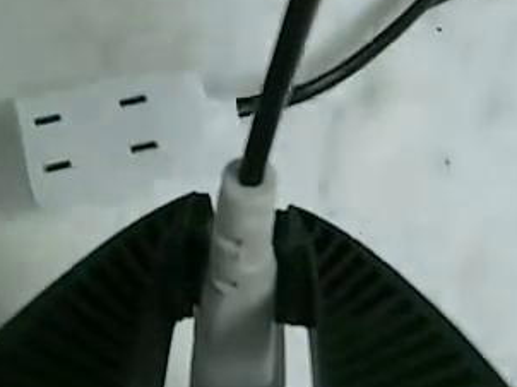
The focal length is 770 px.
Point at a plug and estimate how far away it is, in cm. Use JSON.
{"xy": [101, 141], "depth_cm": 21.4}
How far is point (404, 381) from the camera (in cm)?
9.2
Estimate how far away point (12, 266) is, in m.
0.209
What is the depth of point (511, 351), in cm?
20.9
